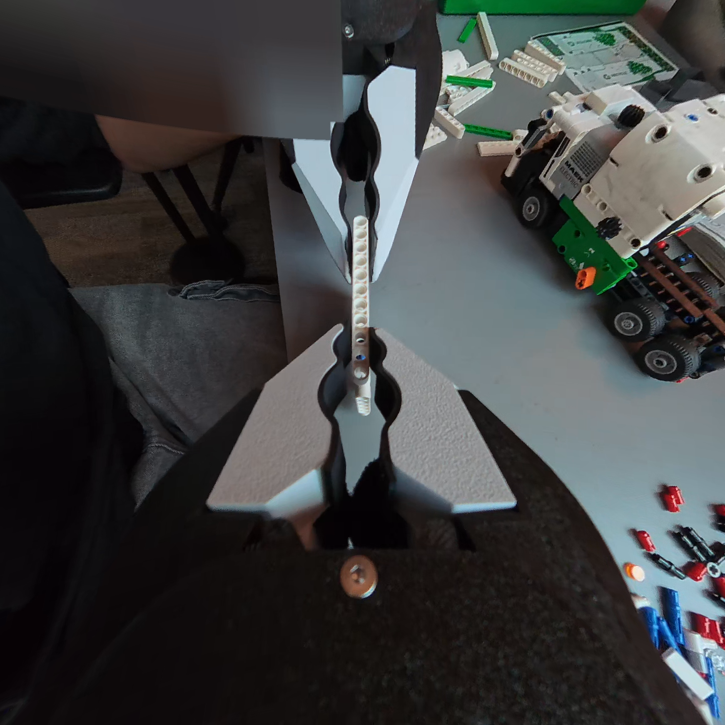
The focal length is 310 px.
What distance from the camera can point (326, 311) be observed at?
0.226m

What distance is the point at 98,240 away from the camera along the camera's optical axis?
107.9 cm

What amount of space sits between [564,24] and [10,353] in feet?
2.168

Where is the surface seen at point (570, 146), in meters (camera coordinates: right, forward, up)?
(0.139, 0.206, 0.144)

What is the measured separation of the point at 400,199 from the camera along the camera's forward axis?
0.162 meters

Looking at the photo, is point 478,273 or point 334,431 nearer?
point 334,431

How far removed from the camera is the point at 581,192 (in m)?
0.212

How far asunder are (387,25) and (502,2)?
391 millimetres

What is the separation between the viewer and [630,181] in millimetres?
184

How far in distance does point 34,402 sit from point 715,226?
52.7cm

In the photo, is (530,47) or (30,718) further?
(530,47)

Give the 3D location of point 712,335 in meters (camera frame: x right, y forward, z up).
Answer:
(0.231, 0.202, 0.018)

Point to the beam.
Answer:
(360, 289)

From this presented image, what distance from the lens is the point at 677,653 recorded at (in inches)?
6.17

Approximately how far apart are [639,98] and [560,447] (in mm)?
247

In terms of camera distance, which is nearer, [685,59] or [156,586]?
[156,586]

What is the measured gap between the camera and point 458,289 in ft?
0.786

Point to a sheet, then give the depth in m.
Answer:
(602, 53), 0.368 m

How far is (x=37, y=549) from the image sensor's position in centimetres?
18.9
